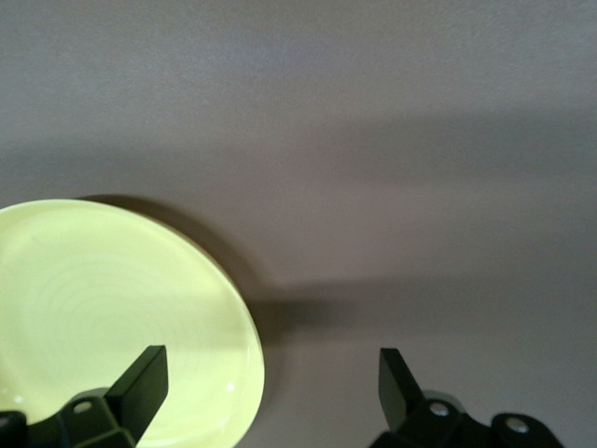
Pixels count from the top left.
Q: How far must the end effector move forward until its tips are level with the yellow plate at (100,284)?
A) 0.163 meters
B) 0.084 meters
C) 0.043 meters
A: C
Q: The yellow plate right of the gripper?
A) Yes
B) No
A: B
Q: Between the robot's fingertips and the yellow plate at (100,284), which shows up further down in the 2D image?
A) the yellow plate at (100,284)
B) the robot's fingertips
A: B
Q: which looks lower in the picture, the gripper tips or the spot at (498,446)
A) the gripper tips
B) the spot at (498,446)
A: B
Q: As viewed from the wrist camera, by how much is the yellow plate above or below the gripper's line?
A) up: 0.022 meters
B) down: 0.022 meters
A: A
